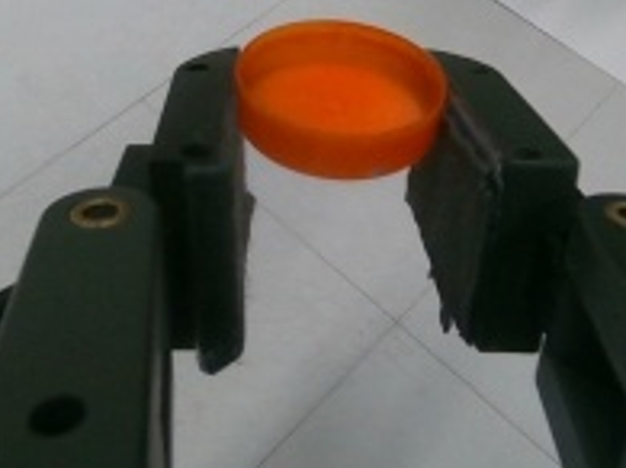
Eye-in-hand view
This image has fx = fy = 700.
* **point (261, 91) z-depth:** 10.8 cm
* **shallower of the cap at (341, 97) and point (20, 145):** the cap at (341, 97)
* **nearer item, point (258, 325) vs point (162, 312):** point (162, 312)
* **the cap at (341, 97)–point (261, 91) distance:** 1.3 cm
